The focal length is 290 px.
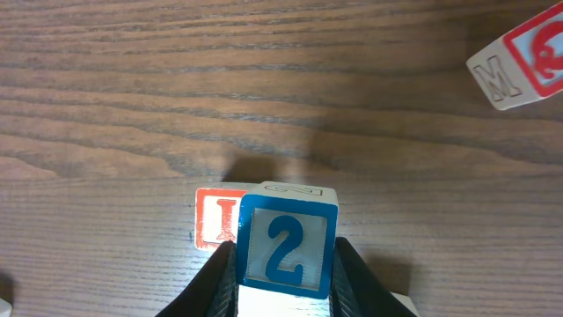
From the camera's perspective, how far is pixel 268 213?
83mm

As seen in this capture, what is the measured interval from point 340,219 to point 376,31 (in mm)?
101

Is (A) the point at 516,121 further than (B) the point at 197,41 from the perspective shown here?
No

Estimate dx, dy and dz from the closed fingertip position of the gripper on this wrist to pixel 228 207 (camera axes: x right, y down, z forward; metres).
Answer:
(-0.023, -0.012, 0.038)

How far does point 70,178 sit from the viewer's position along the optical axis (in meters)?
0.183

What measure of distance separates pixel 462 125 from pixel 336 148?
6.3cm

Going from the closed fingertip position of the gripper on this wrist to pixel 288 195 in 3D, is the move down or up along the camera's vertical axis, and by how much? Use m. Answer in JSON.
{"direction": "up", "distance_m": 0.023}

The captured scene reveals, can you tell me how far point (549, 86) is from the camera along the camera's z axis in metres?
0.109

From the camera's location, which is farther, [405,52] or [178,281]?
[178,281]

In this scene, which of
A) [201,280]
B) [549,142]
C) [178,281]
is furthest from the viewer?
[178,281]

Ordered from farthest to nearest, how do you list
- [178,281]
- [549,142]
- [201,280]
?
[178,281] → [549,142] → [201,280]

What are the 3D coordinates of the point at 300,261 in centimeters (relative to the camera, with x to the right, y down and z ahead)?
(0.6, 3.0, 8.1)

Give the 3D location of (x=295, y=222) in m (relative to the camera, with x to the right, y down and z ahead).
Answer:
(0.005, 0.019, 0.082)

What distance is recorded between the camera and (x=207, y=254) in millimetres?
167

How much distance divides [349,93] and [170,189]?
0.117 meters

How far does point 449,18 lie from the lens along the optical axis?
14.3cm

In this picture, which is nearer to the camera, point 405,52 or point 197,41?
point 405,52

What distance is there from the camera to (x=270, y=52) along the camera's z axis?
0.159m

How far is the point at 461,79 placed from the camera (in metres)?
0.142

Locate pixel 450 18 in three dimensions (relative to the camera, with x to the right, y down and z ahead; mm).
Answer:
(87, -70, 143)

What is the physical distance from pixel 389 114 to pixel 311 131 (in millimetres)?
41

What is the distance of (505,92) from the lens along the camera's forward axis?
126 millimetres

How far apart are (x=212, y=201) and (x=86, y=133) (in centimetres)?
10.9

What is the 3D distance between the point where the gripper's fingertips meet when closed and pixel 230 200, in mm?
46

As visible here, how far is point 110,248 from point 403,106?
0.631 ft

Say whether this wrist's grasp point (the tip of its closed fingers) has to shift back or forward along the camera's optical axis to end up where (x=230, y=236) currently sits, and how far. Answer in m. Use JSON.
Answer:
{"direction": "forward", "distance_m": 0.038}

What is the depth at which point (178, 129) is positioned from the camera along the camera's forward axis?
6.67 inches
